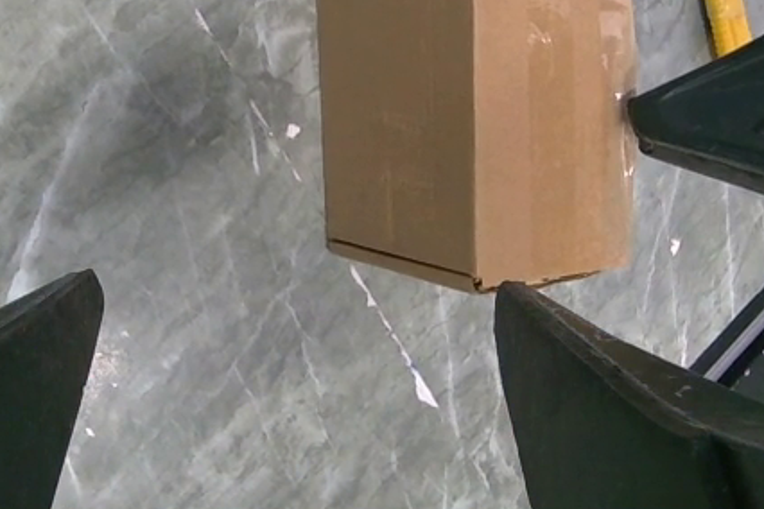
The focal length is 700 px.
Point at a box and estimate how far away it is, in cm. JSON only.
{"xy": [477, 43], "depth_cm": 20.4}
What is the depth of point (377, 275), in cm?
31.7
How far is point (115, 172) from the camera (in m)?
0.264
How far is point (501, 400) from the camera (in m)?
0.355
